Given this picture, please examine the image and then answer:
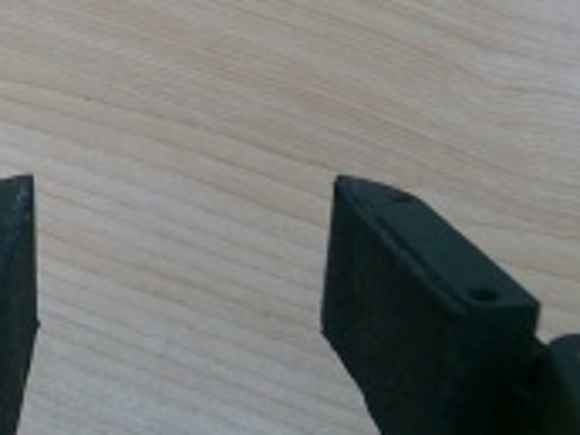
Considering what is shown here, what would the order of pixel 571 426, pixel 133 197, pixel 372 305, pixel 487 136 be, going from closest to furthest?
pixel 571 426 < pixel 372 305 < pixel 133 197 < pixel 487 136

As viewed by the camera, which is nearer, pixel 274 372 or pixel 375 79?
pixel 274 372

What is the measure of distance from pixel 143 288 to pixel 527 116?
0.12m

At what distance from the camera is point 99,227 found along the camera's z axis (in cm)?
18.7

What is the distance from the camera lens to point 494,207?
0.21 m

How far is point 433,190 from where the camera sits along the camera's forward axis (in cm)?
21.2

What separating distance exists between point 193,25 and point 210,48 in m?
0.01

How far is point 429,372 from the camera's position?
8.1 cm

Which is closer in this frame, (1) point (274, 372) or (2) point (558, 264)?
(1) point (274, 372)

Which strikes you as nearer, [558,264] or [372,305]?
[372,305]

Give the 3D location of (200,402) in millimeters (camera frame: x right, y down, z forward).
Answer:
(-21, 42, 168)

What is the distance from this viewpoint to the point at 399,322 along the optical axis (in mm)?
87

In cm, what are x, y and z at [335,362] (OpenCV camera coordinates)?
(0.9, 3.4, 18.0)

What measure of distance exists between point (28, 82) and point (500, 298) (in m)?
0.17

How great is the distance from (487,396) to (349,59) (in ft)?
0.55

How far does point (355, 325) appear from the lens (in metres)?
0.10

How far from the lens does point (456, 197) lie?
0.21m

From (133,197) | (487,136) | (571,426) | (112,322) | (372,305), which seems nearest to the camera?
(571,426)

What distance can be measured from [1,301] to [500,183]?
169mm

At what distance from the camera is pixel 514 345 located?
7.8cm

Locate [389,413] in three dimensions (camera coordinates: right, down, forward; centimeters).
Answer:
(1.1, 2.3, 9.2)

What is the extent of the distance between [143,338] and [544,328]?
96 millimetres

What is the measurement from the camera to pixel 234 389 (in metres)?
0.17
